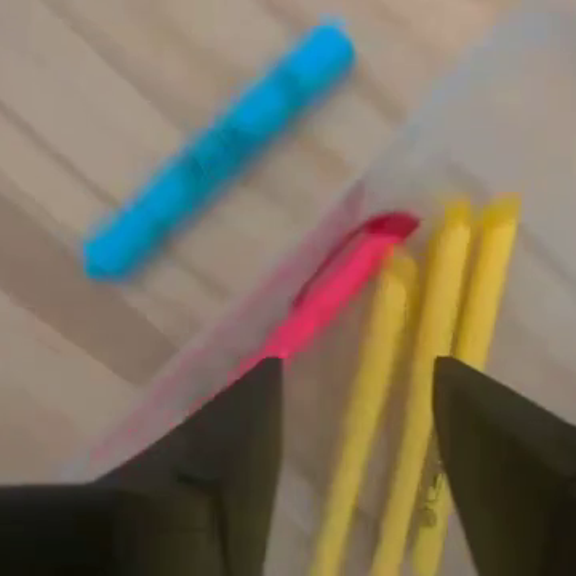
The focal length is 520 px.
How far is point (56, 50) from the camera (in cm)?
19.2
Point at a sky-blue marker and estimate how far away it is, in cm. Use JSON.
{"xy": [224, 146], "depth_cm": 18.5}
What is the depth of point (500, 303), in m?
0.200
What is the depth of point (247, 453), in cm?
6.7
